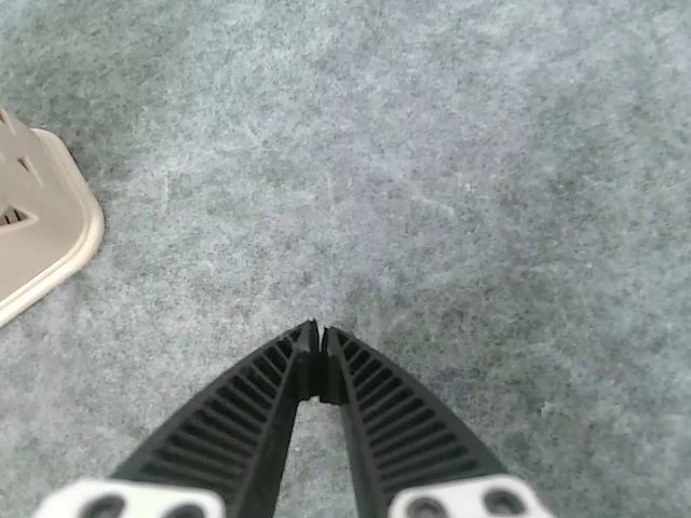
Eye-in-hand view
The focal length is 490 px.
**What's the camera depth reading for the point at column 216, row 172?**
179mm

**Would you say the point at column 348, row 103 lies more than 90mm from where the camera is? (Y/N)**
Y

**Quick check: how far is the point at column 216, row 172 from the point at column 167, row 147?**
24mm

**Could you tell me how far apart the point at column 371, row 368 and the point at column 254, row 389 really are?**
27mm

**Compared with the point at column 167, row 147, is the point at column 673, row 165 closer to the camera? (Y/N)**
Y

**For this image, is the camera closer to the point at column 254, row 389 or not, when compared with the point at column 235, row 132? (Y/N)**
Y

